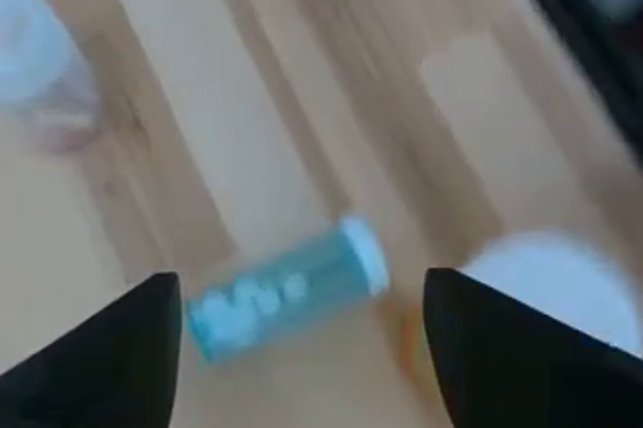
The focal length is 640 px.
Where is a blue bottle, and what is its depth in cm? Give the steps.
Position in the image: (323, 276)
Endpoints: (195, 339), (380, 246)
Size in pixels = √((380 − 195)² + (339 − 246)²) = 207 px
Real size ≈ 6.3 cm
Distance from the camera = focal length × real size / size in pixels = 640 × 6.3 / 207 = 19.5 cm
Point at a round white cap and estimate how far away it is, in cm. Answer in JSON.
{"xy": [540, 266], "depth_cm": 14.6}
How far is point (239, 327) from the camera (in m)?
0.194
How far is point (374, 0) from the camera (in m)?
0.238
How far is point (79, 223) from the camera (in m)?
0.220
